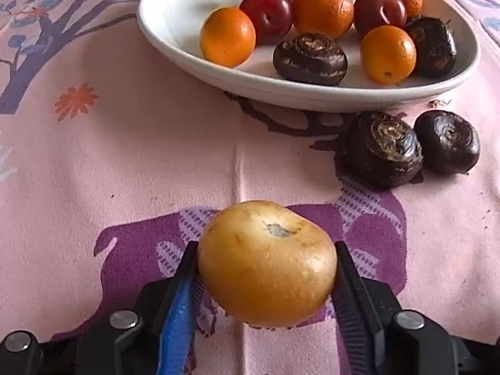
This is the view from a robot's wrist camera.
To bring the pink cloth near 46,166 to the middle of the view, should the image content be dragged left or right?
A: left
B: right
B

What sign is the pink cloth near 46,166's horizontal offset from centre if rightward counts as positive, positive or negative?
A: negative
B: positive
A

